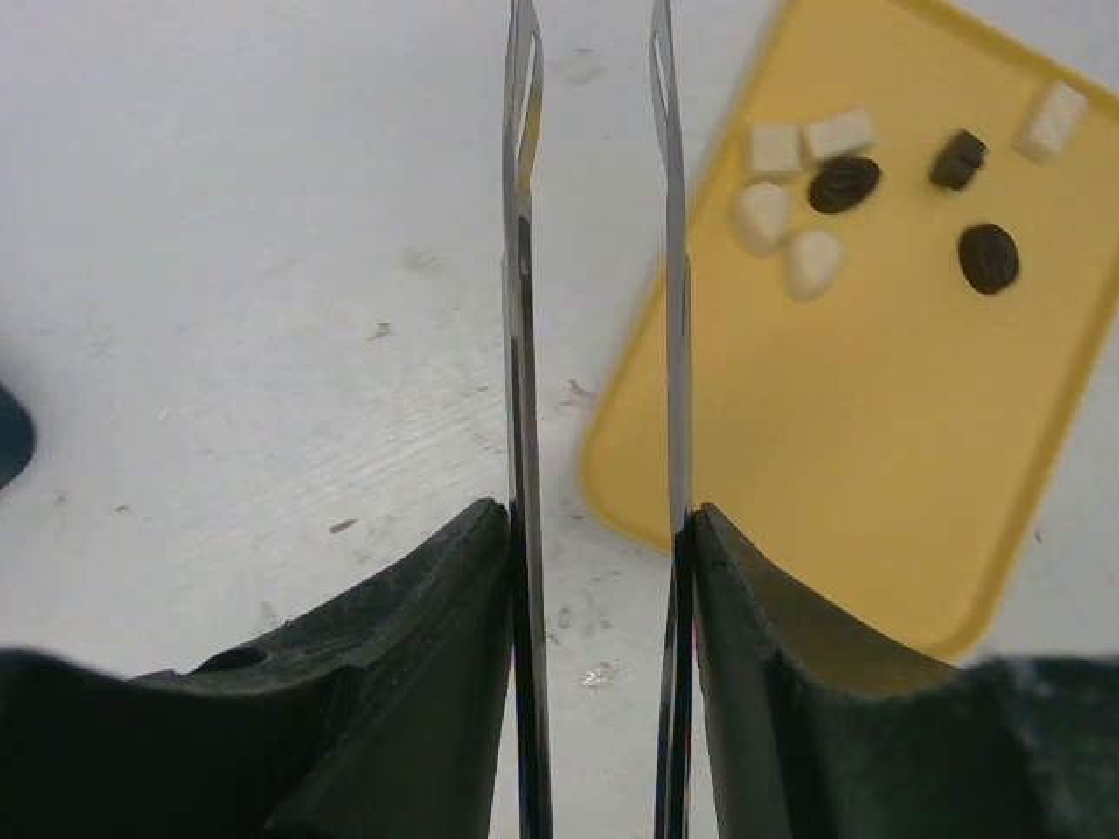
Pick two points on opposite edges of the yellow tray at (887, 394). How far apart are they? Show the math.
Real size ~ 21.8 cm
Edges: (689, 229), (1083, 388)
Apparent size = sqrt((1083 - 689)**2 + (388 - 229)**2) = 425 px
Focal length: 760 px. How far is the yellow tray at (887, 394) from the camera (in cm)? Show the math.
Distance = focal length * real size / apparent size = 760 * 21.8 / 425 = 39.0 cm
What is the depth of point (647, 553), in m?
0.366
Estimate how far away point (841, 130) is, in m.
0.363
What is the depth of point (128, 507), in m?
0.340
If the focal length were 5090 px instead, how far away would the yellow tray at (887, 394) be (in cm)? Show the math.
Distance = focal length * real size / apparent size = 5090 * 21.8 / 425 = 261.1 cm
